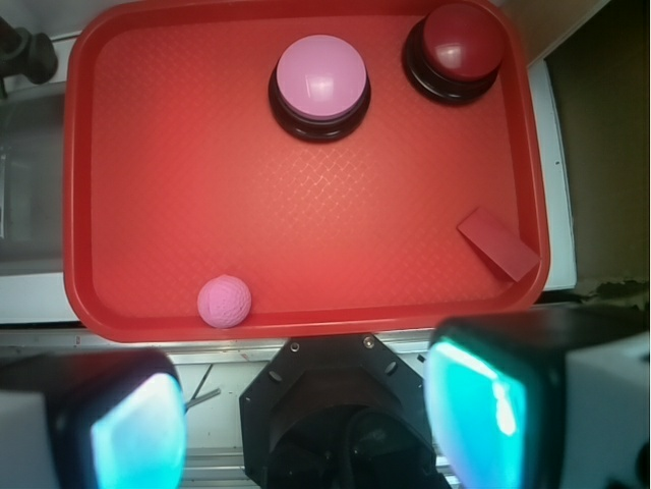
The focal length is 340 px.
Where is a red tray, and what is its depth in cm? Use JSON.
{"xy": [152, 153], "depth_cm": 29.2}
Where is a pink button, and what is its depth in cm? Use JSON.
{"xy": [319, 80], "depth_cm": 26.4}
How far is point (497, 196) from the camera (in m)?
0.297
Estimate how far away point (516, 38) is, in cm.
29.9
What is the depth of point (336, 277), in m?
0.289
